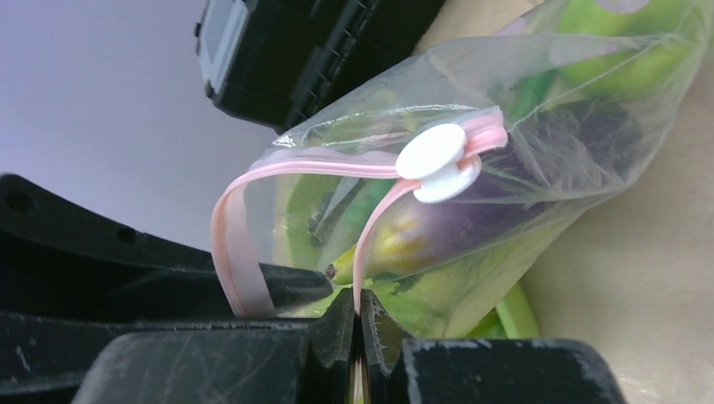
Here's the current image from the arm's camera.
### Tell me how far into the scene the surface at column 127, row 249 sits, measured from the camera.
approx. 0.132 m

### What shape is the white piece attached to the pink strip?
Round, like a button

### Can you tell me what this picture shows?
A gripper is at a clear plastic bag with a pink-edged opening and a white fastener, with green and purple vegetable-like items inside and a black case behind it.

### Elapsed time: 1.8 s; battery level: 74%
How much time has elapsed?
1.8 s

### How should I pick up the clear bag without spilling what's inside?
Keep its open end facing up and support it from below, since the plastic is thin and floppy.

### Where along the depth axis is the white slider at column 439, row 161, counting from the camera?
approx. 0.110 m

### What's the distance from my viewpoint to the surface at column 162, row 264?
approx. 0.135 m

